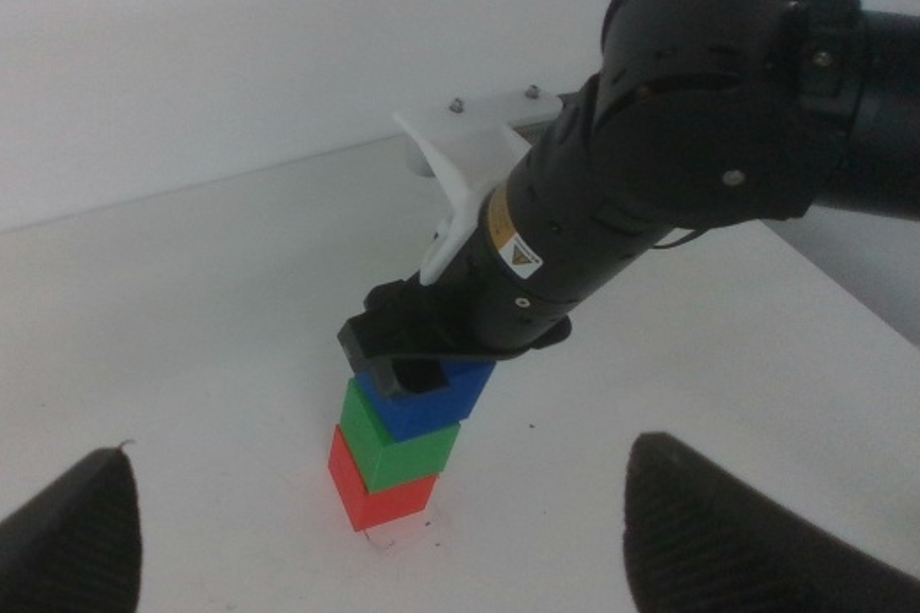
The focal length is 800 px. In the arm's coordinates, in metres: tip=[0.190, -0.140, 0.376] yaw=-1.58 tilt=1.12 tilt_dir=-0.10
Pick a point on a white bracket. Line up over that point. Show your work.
White bracket: pixel (452, 161)
Spot straight below the gripper: below the image
Offset right in the image ≈ 0.053 m
Offset up in the image ≈ 0.203 m
Image right, in the arm's axes = (cos(yaw), sin(yaw)) = (cos(-1.58), sin(-1.58)) = (-0.009, -1.000)
Image up, in the arm's axes = (-sin(yaw), cos(yaw)) = (1.000, -0.009)
Move = offset right * image right + offset up * image up = 0.053 * (-0.009, -1.000) + 0.203 * (1.000, -0.009) = (0.203, -0.055) m
Goal = tip + move = (0.190, -0.140) + (0.203, -0.055) = (0.393, -0.195) m
Length of the move = sqrt(0.203^2 + (-0.055)^2) = 0.210 m
Lined up before the move (within 0.02 m)? 0.210 >= 0.02, so no
